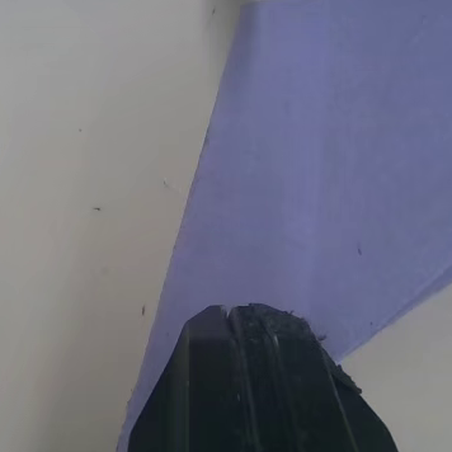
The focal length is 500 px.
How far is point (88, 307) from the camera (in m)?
0.111
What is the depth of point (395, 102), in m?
0.123
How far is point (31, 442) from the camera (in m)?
0.098
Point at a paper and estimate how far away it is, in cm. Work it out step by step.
Position in the image: (361, 174)
Opposite edges: (186, 209), (445, 284)
Apparent span = sqrt((445 - 186)^2 + (284 - 209)^2) = 270 px
True span ≈ 5.7 cm
Depth = focal length * true span / apparent span = 500 * 5.7 / 270 = 10.6 cm
